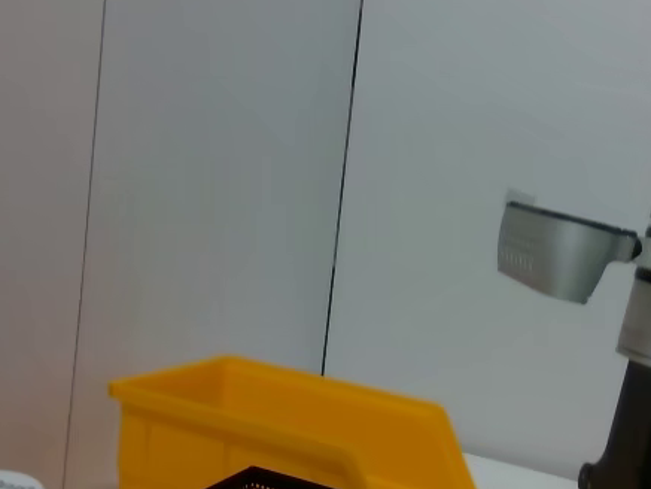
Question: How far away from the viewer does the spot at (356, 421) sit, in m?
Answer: 0.642

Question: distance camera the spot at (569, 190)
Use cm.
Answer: 89.9

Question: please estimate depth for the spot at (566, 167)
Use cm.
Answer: 90.0

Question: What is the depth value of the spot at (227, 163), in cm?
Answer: 80.2

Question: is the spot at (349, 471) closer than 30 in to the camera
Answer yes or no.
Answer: yes

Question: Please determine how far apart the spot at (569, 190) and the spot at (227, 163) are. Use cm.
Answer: 34.0

